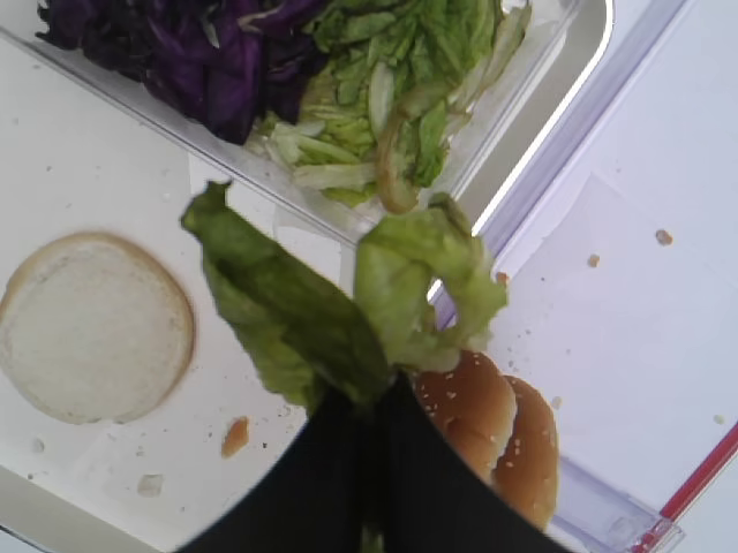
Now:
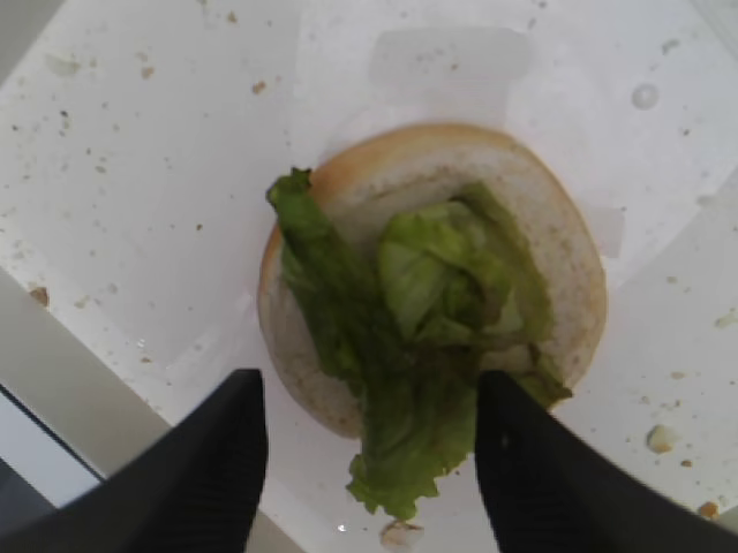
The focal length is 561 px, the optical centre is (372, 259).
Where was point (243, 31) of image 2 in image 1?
out of view
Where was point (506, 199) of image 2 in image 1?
[105, 265]
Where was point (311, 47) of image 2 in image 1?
out of view
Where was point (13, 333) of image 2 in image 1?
out of view
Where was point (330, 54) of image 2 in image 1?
[2, 217]
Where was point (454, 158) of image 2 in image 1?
[71, 252]
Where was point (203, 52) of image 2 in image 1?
out of view
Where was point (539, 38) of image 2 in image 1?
[102, 183]
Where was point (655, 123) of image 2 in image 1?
[176, 208]
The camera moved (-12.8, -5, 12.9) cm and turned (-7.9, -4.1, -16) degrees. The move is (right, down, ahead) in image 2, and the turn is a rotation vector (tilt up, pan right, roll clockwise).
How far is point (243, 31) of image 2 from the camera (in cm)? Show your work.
Same point in image 1: out of view, so can't triangulate
Depth ≈ 14.5 cm
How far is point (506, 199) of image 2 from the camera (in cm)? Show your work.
Same point in image 1: (105, 265)
Lens distortion: small
Corrected for the turn = (105, 265) rotated by (7.9, 4.1, 16) degrees = (167, 122)
Shift in x = 167 - 506 = -339 px
Pixels from centre = 167 - 372 = -205 px
Depth = (focal length * move right - pixels from centre * move ahead) / shift = (561 * (-12.8) - (-205) * 12.9) / (-339) = (-7180.8 - (-2644.5)) / (-339) = -4536.3 / (-339) = 13.4 cm
